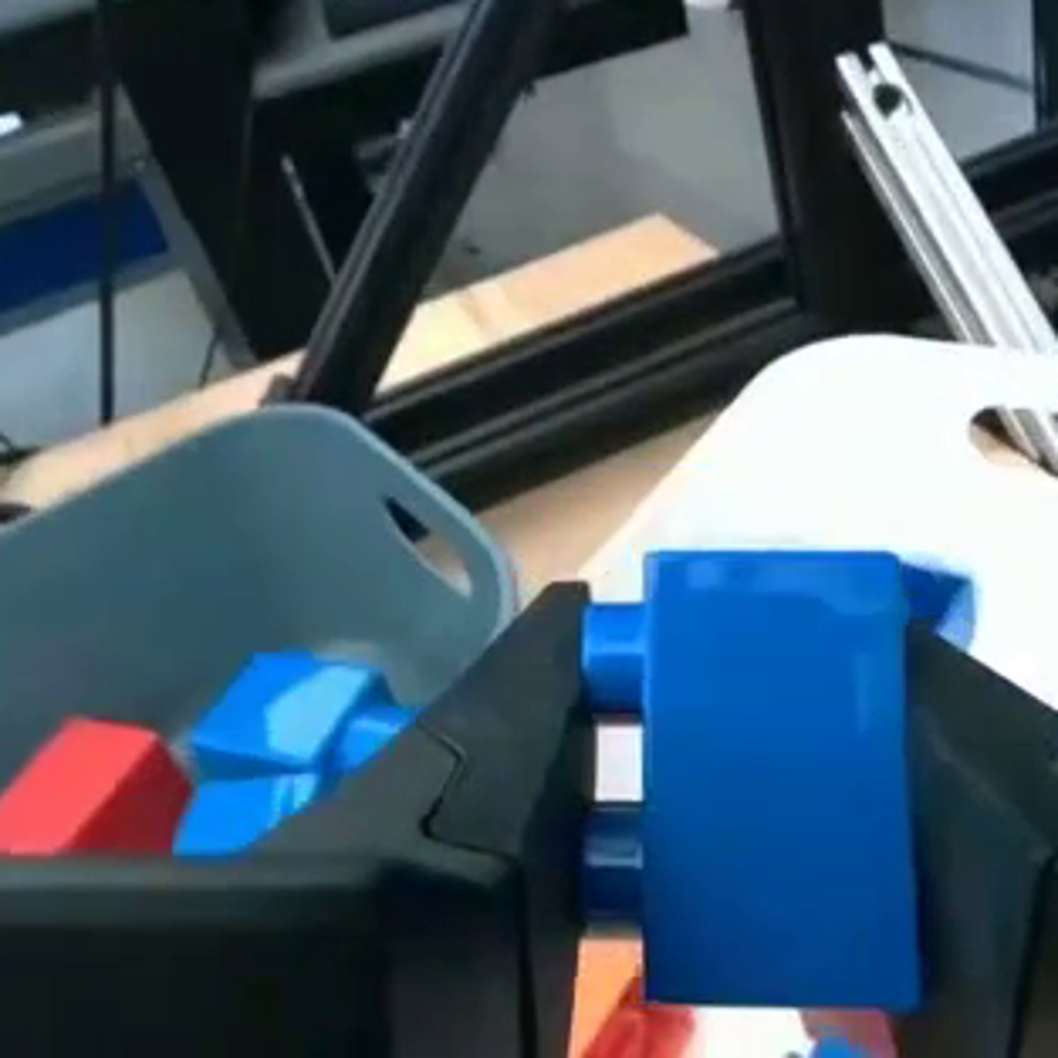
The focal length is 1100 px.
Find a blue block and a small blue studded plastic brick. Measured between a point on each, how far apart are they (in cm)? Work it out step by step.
Blue block: pixel (782, 927), depth ≈ 7.8 cm
Small blue studded plastic brick: pixel (272, 731), depth ≈ 25.6 cm
Gap across the image ≈ 9.7 cm
Depth gap = 25.6 − 7.8 = 17.8 cm
Distance = √(gap across the image² + depth gap²) = √(9.7² + 17.8²) = 20.3 cm
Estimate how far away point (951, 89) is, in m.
2.92
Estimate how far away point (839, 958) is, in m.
0.08
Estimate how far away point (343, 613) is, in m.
0.30
